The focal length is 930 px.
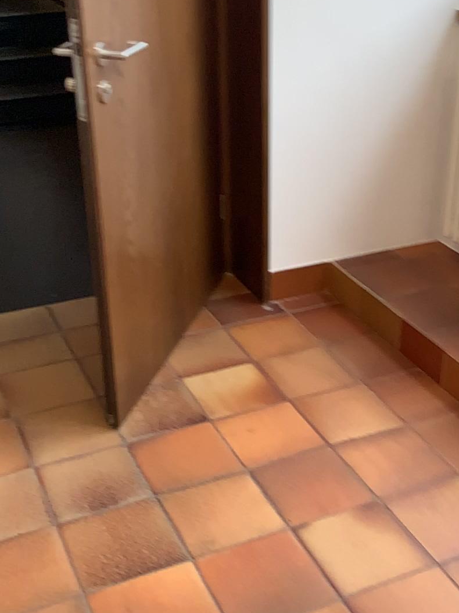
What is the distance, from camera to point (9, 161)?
4.75m

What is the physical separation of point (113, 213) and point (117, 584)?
0.92m

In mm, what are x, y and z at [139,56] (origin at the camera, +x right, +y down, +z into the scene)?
(-226, -630, 2371)

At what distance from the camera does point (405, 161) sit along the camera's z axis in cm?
327

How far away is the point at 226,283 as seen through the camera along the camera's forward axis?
331cm

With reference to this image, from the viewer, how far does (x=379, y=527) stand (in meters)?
2.20

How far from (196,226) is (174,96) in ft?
1.60

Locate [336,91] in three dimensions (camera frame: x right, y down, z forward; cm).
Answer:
(35, -70, 304)

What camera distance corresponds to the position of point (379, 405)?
269 cm

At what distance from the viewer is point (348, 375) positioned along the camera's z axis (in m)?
2.84

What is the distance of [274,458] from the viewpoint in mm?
2461

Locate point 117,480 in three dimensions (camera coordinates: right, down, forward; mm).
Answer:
(-284, 443, 2381)

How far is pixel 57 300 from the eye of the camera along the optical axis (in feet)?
10.9

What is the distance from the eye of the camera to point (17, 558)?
212 cm
